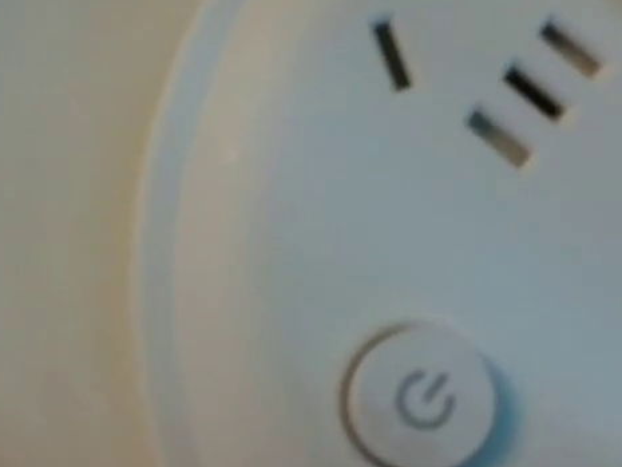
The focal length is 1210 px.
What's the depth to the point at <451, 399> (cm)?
12.0 centimetres
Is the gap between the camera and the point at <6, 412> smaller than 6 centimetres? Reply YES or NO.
NO
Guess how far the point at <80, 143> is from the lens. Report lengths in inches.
5.9 inches
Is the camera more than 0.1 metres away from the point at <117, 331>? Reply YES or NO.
YES
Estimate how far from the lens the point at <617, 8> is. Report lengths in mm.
130 millimetres
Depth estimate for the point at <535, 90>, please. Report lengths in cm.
12.7 centimetres
